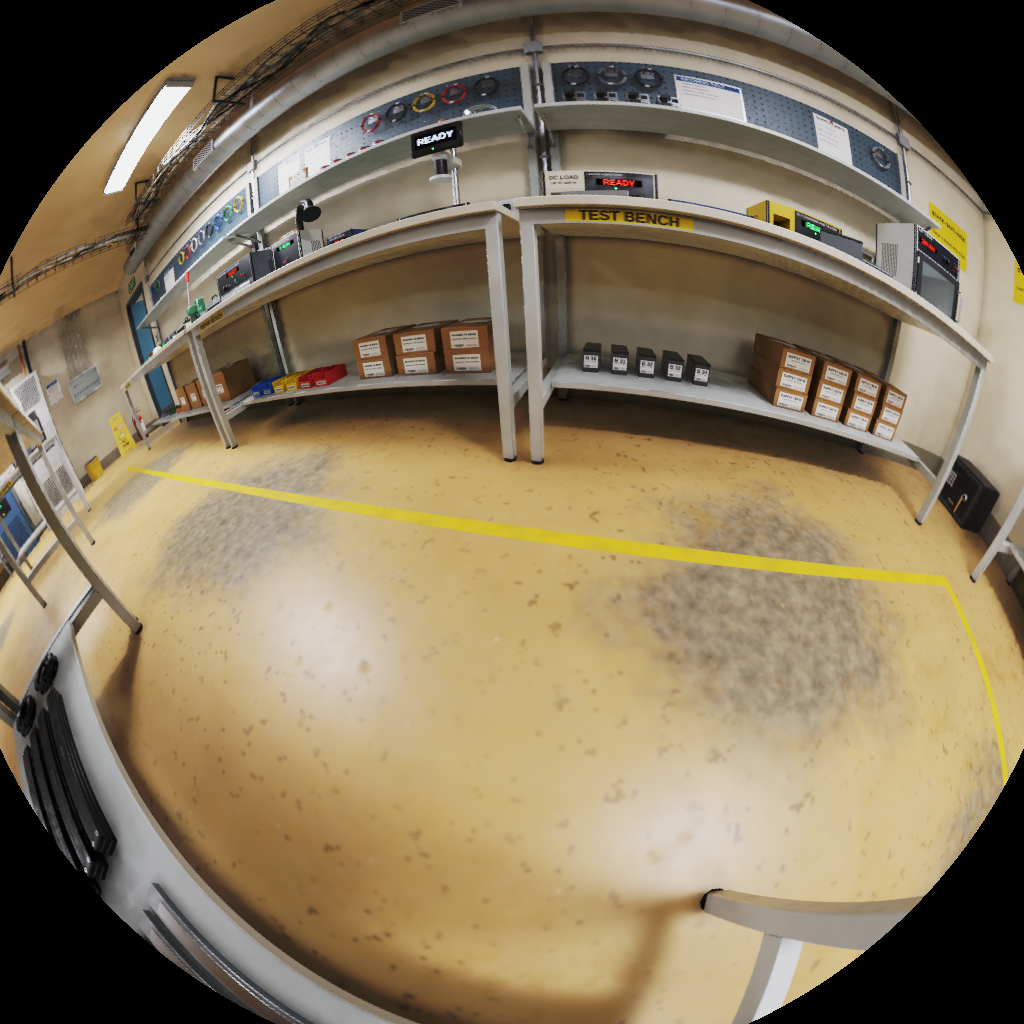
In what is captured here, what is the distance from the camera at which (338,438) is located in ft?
4.951

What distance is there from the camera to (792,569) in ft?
2.320

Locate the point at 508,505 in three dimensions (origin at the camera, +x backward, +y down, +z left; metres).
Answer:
(-1.002, -0.019, 0.010)

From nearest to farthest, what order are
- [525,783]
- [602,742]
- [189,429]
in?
[525,783], [602,742], [189,429]

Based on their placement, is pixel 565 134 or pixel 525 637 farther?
pixel 565 134

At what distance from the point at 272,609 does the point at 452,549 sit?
1.730 feet

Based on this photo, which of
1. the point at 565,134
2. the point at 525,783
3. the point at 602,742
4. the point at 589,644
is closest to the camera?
the point at 525,783

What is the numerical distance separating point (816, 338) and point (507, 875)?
218.0cm

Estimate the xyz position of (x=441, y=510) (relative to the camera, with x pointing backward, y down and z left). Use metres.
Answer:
(-1.003, -0.004, 0.211)

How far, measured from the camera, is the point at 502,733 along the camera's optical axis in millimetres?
504

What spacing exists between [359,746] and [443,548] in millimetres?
531

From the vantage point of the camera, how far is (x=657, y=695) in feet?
1.738

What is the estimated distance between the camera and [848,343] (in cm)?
95.5

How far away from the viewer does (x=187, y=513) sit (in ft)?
3.665

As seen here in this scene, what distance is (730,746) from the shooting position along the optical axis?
1.374 ft

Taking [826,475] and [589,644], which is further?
[826,475]

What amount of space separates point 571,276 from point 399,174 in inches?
42.77

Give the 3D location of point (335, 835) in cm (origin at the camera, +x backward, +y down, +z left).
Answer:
(-33.0, 54.7, 29.8)

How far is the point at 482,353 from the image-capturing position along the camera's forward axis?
1.240 m

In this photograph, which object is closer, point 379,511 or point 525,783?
point 525,783

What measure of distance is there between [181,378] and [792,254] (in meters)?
4.987

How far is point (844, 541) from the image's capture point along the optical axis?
75.0cm

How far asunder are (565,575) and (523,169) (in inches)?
67.02
